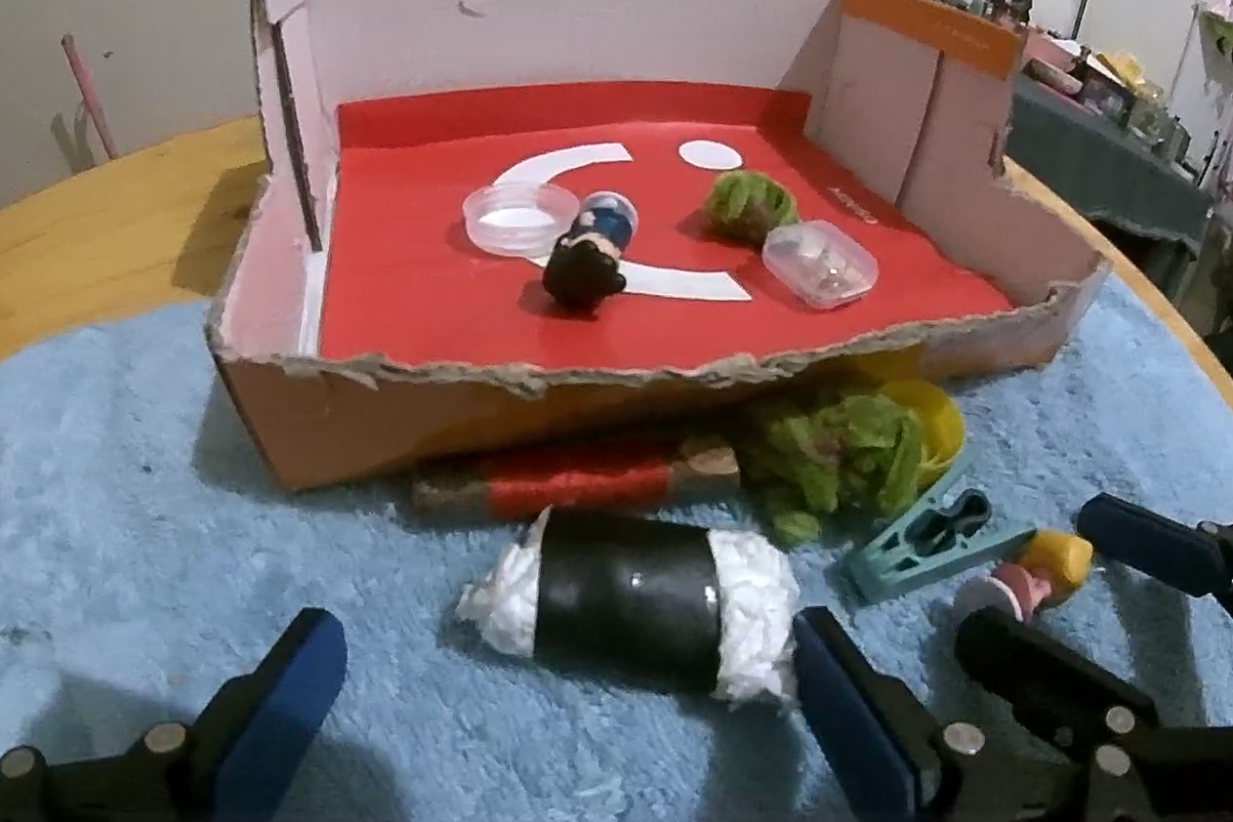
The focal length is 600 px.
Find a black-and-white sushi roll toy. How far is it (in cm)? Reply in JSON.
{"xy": [672, 603], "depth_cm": 10.6}
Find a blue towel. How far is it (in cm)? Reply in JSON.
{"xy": [75, 542], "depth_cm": 12.0}
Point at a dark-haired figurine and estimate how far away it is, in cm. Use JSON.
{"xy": [586, 260], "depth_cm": 16.0}
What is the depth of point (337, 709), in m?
0.11
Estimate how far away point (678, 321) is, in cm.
17.4
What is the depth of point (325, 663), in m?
0.10
